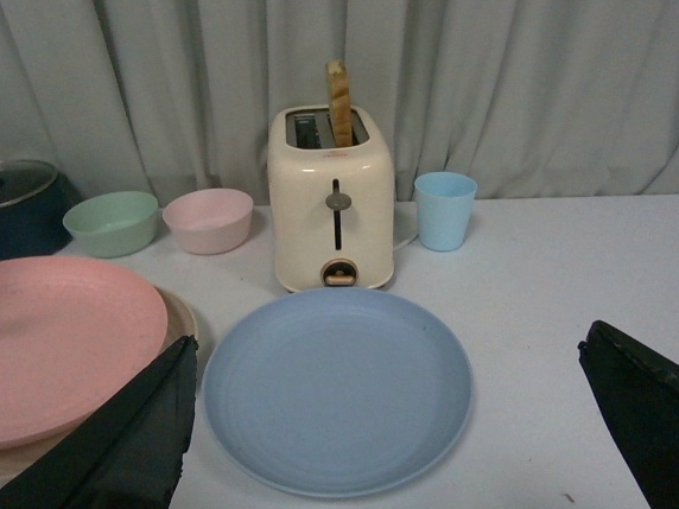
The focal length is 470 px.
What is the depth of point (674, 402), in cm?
7.5
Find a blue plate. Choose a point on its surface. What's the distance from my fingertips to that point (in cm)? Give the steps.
Where the fingertips would meet: at (369, 338), depth ~ 10.0 cm
Blue plate: at (338, 387), depth ~ 41.2 cm
Forward = object depth - fingertip depth = 41.2 - 10.0 = 31.2 cm
Right of the fingertips ~ -0.3 cm
Down from the fingertips ~ 11.3 cm
Straight-line distance = sqrt(forward**2 + right**2 + down**2) = sqrt(31.2**2 + (-0.3)**2 + 11.3**2) = 33.2 cm
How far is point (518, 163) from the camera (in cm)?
69.1
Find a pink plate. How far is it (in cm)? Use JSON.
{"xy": [54, 332], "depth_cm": 48.1}
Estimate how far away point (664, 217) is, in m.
0.666
